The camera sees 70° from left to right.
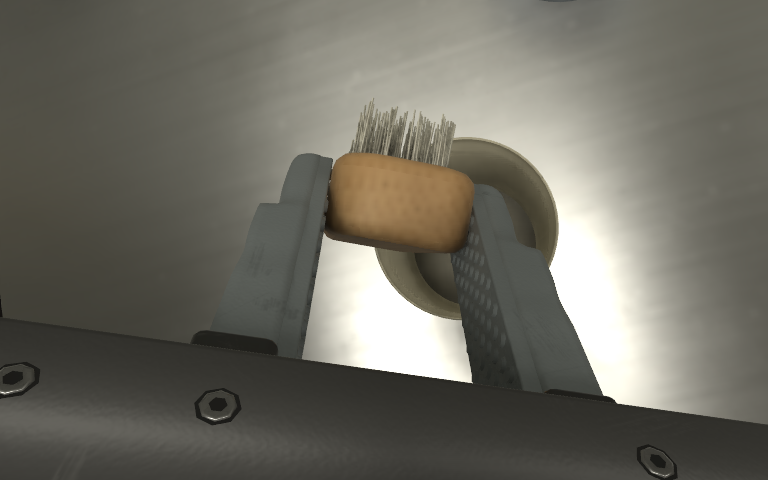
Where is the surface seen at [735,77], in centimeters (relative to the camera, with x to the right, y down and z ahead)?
(20.2, -9.4, 31.4)

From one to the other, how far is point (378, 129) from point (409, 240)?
0.040 m

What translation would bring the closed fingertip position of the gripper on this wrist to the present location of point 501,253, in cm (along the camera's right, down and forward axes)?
(2.3, 1.4, -3.3)

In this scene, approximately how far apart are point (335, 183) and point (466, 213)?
0.032 meters

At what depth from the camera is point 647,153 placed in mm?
320

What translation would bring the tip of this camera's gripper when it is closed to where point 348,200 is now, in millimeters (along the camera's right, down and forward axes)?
(-11, 2, -27)

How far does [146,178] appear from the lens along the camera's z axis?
0.390m

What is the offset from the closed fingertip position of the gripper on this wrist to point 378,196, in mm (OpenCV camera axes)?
(-4, 1, -28)

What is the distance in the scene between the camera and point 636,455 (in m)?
0.064

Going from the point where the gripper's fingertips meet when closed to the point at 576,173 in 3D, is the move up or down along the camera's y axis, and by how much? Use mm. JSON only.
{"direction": "up", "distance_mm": 29}

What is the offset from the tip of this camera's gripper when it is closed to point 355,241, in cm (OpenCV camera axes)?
(-1.2, 1.1, 2.2)

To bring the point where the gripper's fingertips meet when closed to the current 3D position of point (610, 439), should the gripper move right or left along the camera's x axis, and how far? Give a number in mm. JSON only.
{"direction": "right", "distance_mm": 24}

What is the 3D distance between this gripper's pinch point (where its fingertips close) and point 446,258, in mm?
190

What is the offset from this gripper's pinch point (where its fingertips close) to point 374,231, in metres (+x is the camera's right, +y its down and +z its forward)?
(-0.005, 0.009, -0.028)

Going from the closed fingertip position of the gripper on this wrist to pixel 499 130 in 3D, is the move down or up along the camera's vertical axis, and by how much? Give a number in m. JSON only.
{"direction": "up", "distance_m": 0.057}

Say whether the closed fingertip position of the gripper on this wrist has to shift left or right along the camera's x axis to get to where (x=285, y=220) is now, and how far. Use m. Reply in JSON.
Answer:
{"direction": "left", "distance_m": 0.023}

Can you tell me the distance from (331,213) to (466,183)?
33mm

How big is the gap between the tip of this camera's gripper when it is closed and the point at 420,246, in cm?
2.8

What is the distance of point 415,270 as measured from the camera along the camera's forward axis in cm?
32.6

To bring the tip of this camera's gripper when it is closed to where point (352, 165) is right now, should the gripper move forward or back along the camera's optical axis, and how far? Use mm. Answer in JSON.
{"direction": "back", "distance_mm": 26}
